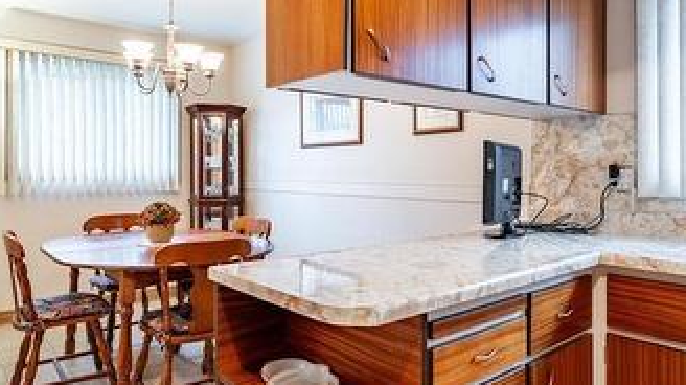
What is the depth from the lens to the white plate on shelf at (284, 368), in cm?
136.6
